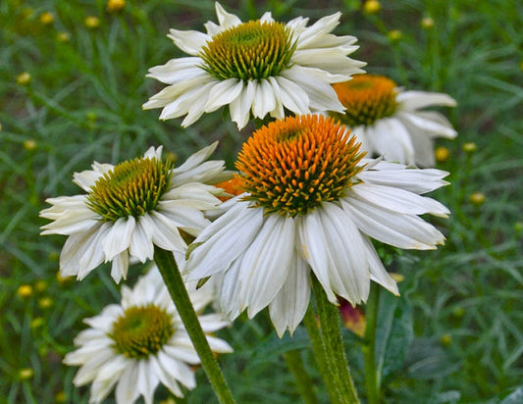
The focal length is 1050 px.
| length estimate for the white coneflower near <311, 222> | 85mm |
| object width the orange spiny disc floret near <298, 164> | 37mm |
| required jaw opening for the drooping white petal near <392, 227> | 9mm |
